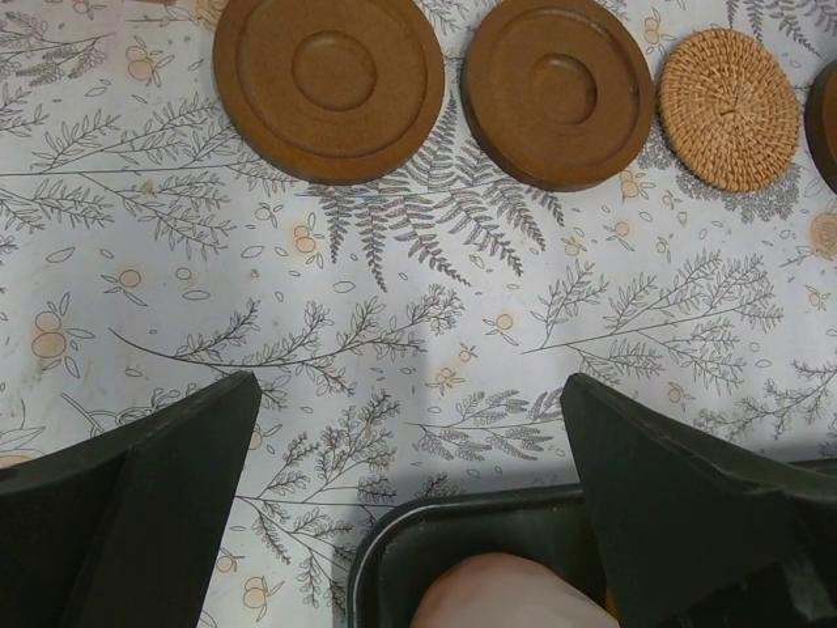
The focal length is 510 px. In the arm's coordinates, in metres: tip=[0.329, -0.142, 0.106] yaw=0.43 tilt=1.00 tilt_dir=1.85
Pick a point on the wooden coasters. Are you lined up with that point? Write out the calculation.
Wooden coasters: at (330, 81)
Going straight down, the gripper lands at: (364, 381)
Offset right in the image ≈ -0.020 m
Offset up in the image ≈ 0.143 m
Image right, in the arm's axes = (cos(yaw), sin(yaw)) = (cos(0.43), sin(0.43)) = (0.909, 0.417)
Image up, in the arm's axes = (-sin(yaw), cos(yaw)) = (-0.417, 0.909)
Move = offset right × image right + offset up × image up = -0.020 × (0.909, 0.417) + 0.143 × (-0.417, 0.909) = (-0.078, 0.122) m
Goal = tip + move = (0.329, -0.142) + (-0.078, 0.122) = (0.251, -0.020) m
Length of the move = √((-0.078)² + 0.122²) = 0.145 m
Lined up (within 0.02 m)? 0.145 ≥ 0.02, so no
